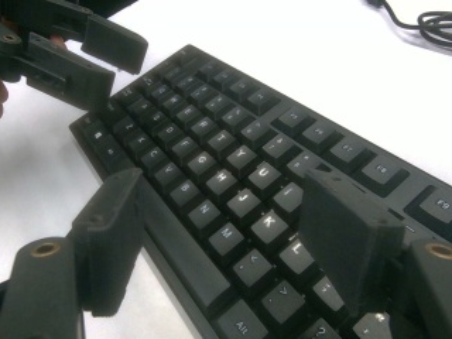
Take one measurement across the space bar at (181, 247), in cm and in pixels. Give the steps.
Real span ≈ 1.7 cm
Edges: (165, 259), (192, 240)
Apparent span = √((192 − 165)² + (259 − 240)²) = 33 px
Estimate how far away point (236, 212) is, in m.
0.156
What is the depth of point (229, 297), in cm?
13.5
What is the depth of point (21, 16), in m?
0.189
